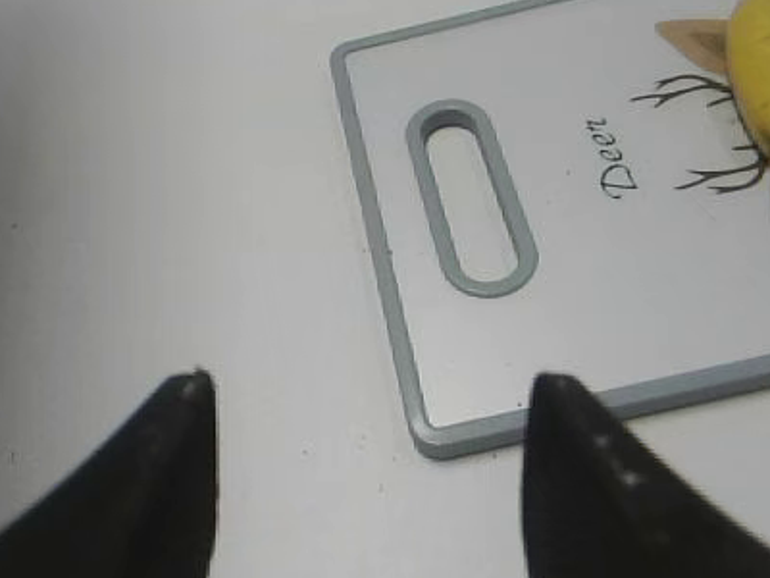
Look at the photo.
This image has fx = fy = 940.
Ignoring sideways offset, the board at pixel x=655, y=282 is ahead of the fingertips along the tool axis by 9.1 inches.
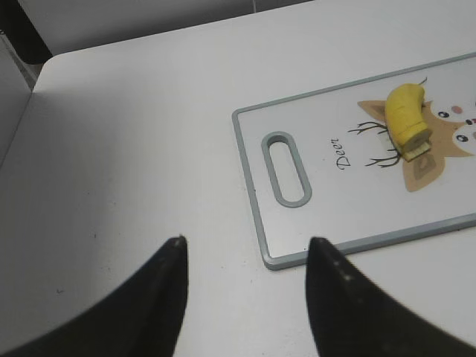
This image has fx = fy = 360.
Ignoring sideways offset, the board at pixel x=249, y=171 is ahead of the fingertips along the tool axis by 11.1 inches.
